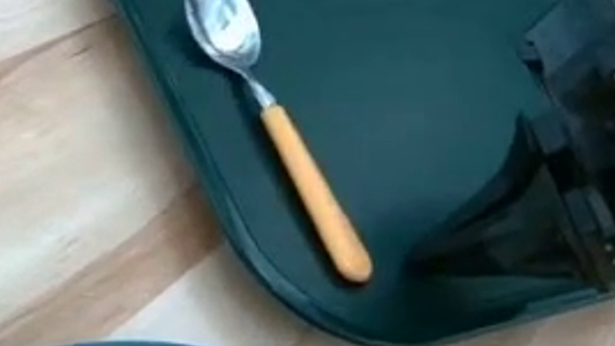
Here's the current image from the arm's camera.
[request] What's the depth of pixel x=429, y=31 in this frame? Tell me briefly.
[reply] Pixel x=429, y=31 lies at roughly 53.1 centimeters from the camera.
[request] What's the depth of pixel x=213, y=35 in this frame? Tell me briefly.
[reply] Pixel x=213, y=35 lies at roughly 40.4 centimeters from the camera.
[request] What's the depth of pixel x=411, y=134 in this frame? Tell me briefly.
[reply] Pixel x=411, y=134 lies at roughly 44.2 centimeters from the camera.
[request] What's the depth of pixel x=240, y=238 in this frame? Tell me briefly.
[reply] Pixel x=240, y=238 lies at roughly 31.0 centimeters from the camera.
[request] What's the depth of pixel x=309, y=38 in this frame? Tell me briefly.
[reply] Pixel x=309, y=38 lies at roughly 46.2 centimeters from the camera.
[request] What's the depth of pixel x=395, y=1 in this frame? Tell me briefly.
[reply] Pixel x=395, y=1 lies at roughly 53.8 centimeters from the camera.
